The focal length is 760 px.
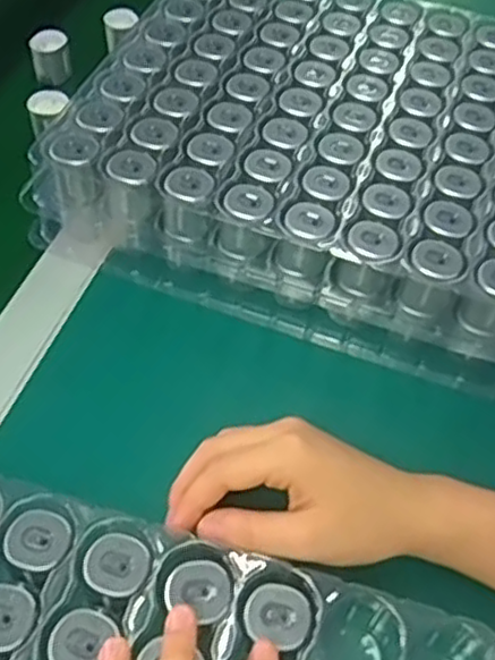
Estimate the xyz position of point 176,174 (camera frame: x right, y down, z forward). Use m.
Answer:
(-0.045, -0.098, 0.470)

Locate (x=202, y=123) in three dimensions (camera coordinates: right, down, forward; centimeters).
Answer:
(-3.1, -14.0, 50.2)

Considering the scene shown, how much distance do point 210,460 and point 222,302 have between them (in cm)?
14.1

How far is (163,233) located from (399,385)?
0.598 ft

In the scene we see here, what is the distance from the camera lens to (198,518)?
38.7 cm

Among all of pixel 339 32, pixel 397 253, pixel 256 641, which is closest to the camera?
pixel 256 641

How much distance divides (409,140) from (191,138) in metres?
0.150

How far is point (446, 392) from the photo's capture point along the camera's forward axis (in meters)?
0.486

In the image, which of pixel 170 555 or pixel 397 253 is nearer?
pixel 170 555

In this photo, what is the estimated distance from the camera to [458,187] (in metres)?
0.484

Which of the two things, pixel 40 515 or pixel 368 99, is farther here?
pixel 368 99

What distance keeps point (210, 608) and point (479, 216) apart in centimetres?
27.5

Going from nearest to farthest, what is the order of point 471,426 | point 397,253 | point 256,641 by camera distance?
point 256,641 < point 397,253 < point 471,426

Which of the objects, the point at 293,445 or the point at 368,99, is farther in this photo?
the point at 368,99

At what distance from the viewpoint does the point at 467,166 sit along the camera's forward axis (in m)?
0.494

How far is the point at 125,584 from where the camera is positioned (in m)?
0.369

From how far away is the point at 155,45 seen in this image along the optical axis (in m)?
0.558

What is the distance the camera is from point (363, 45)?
56.6cm

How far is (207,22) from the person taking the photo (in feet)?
1.898

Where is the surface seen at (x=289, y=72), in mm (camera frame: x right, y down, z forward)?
(31, -192, 545)

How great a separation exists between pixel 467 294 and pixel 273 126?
0.180 metres

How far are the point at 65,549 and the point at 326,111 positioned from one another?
1.062 ft

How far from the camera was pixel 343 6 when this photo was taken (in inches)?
23.86
